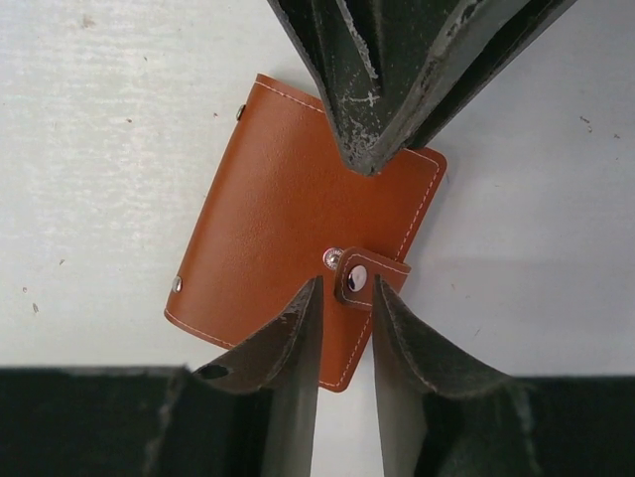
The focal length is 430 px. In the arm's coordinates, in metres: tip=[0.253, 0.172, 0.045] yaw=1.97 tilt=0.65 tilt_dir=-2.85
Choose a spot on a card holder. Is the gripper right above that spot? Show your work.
Card holder: at (296, 213)
Spot straight below the gripper: (345, 281)
Offset right in the image ≈ -0.017 m
Offset up in the image ≈ 0.024 m
Image right, in the arm's axes = (cos(yaw), sin(yaw)) = (cos(1.97), sin(1.97)) = (-0.389, 0.921)
Image up, in the arm's axes = (-sin(yaw), cos(yaw)) = (-0.921, -0.389)
Move = offset right · image right + offset up · image up = -0.017 · (-0.389, 0.921) + 0.024 · (-0.921, -0.389) = (-0.015, -0.025) m
Goal = tip + move = (0.253, 0.172) + (-0.015, -0.025) = (0.238, 0.147) m
Distance to move = √((-0.015)² + (-0.025)²) = 0.029 m
Lined up (within 0.02 m)? 0.029 ≥ 0.02, so no
